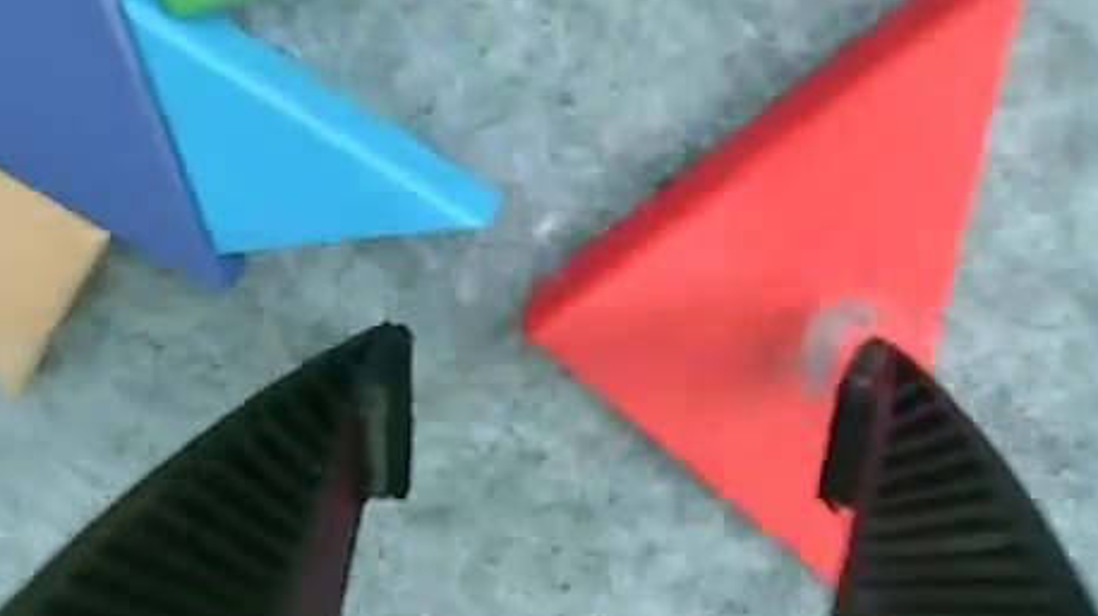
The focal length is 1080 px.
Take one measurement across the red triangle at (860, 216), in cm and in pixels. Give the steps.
Actual size ≈ 6.5 cm
Endpoints: (669, 452), (1015, 26)
Apparent size = √((1015 - 669)² + (452 - 26)²) = 549 px
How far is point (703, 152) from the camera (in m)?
0.124
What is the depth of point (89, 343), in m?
0.149
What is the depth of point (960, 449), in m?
0.100
